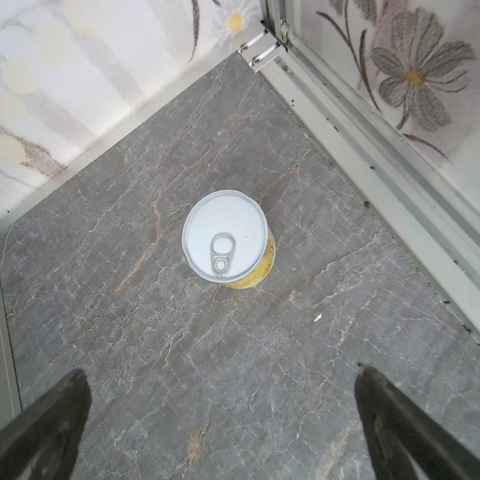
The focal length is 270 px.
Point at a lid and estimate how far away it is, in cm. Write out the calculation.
Location: (226, 225)
Endpoints: (199, 275), (250, 198)
Apparent size = √((250 - 199)² + (275 - 198)²) = 92 px
Real size ≈ 7.4 cm
Distance = focal length · real size / apparent size = 270 · 7.4 / 92 = 21.7 cm
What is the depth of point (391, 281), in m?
0.239
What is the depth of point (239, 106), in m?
0.331
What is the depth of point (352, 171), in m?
0.279
